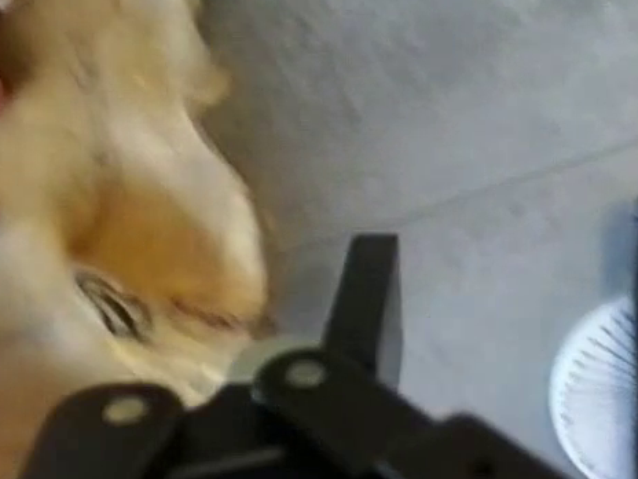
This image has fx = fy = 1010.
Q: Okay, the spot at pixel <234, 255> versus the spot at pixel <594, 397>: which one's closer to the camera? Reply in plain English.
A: That's the spot at pixel <234, 255>.
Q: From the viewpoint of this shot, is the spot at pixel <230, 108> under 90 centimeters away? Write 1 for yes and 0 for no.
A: 1
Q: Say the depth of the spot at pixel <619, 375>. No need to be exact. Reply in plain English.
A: About 40 centimeters.
